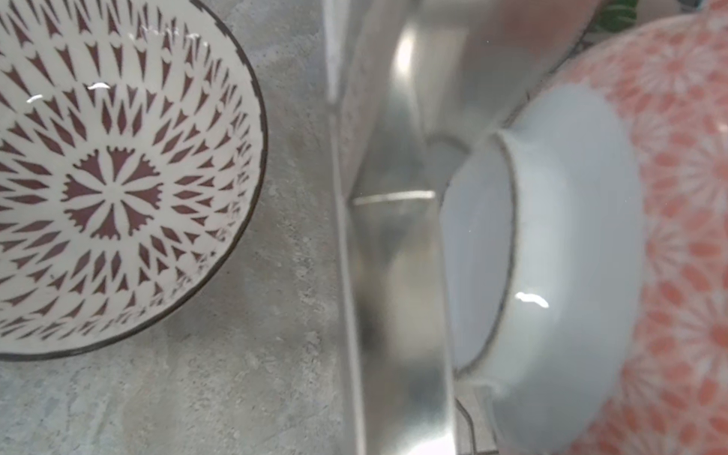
Identify whichever of the brown lattice bowl located at 40,157 and the point at 675,233 lies farther from the camera. Tell me briefly. The brown lattice bowl located at 40,157, I'd say.
what is distance of the point at 106,37 to the camera
Tell me briefly. Roughly 18.2 cm from the viewpoint.
Please report the distance between the lens and the point at 223,148. Answer in a sentence. The camera is 18.6 cm from the point at 223,148.
At what distance from the camera does the point at 157,123 appear? Tell me briefly. Depth: 19.6 cm.
What is the distance between the camera and the point at 332,389? Tell me briefly. Roughly 20.0 cm.
What is the Euclidean distance between the brown lattice bowl located at 40,157 and the point at 223,148? Answer in a sentence. That's roughly 6.5 cm.
What's the camera's distance to the point at 223,168? Answer in a sentence. It's roughly 18.6 cm from the lens.
Give me the range from the camera to the point at 206,395. Answer in a sentence. Its depth is about 19.4 cm.
